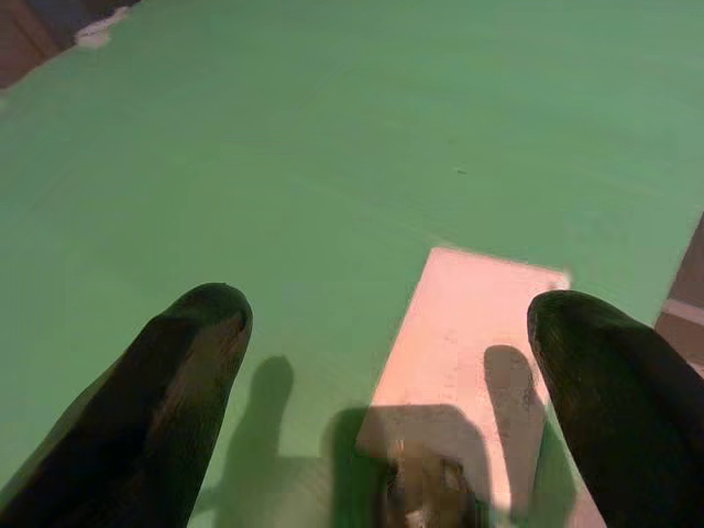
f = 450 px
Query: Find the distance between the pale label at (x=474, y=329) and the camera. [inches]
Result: Roughly 6.4 in from the viewpoint.
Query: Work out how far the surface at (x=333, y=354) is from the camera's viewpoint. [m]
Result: 0.181 m, roughly.
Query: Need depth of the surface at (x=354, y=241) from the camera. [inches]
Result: It's 8.5 in away.
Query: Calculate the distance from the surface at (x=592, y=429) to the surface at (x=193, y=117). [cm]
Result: It's about 33.0 cm.
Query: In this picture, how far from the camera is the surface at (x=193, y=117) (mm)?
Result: The camera is 329 mm from the surface at (x=193, y=117).
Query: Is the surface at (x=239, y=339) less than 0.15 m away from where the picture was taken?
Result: Yep
